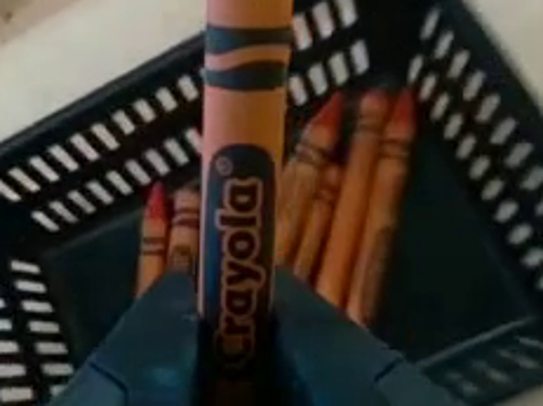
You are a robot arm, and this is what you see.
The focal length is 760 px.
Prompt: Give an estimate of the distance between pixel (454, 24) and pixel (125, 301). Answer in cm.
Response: approx. 12.8 centimetres

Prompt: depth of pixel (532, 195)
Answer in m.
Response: approx. 0.194 metres

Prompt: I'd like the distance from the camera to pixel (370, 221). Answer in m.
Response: approx. 0.223 metres

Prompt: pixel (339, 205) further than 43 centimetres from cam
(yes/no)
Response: no

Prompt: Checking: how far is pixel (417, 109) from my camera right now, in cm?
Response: approx. 23.6 centimetres

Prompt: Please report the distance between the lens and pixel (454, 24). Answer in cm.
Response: approx. 19.4 centimetres

